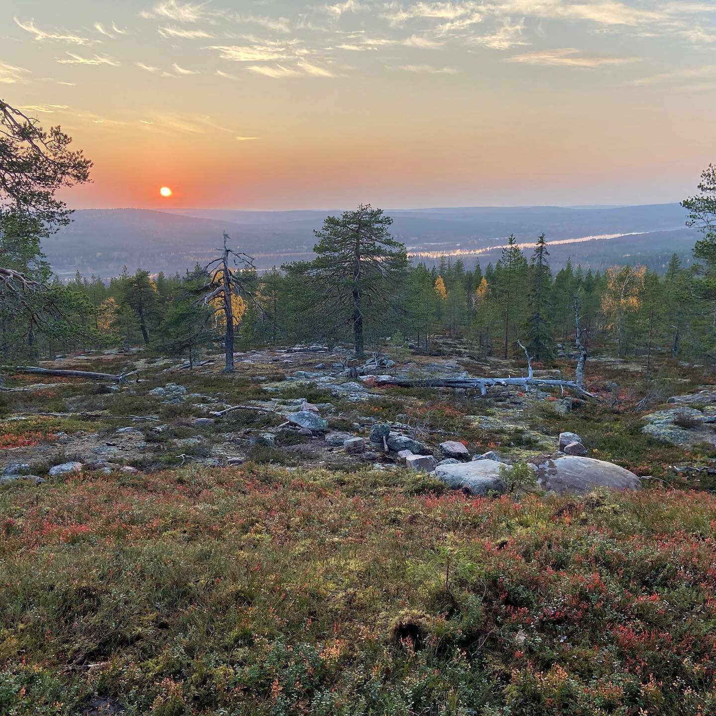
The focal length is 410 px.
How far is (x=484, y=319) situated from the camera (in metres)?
50.6

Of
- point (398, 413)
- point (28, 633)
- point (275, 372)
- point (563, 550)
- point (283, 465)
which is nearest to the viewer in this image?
point (28, 633)

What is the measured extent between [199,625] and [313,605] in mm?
1341

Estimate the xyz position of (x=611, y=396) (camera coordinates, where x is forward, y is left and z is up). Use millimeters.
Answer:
(26406, -16419, -2460)

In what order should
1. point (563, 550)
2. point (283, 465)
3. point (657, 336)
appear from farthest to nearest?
point (657, 336) → point (283, 465) → point (563, 550)

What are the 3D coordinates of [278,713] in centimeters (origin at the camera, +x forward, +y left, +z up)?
(370, 72, -322)

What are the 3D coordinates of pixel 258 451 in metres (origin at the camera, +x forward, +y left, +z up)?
(12.99, 3.17, -2.97)

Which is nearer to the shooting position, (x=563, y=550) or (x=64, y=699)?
(x=64, y=699)

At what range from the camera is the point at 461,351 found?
52594mm

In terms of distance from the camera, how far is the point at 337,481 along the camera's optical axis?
1059cm

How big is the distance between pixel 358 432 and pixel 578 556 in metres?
10.4

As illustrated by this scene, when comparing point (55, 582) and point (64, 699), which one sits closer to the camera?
point (64, 699)

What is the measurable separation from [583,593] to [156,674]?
4.93 meters

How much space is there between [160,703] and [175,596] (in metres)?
1.59

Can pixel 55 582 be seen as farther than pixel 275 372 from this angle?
No

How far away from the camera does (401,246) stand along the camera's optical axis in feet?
103

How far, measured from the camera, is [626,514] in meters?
7.28

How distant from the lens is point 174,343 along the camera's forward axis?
2936 cm

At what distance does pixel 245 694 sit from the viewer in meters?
3.91

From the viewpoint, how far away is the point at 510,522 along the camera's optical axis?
720 cm

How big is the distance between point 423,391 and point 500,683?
2057cm

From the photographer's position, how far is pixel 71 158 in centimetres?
1265

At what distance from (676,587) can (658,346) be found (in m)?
59.5
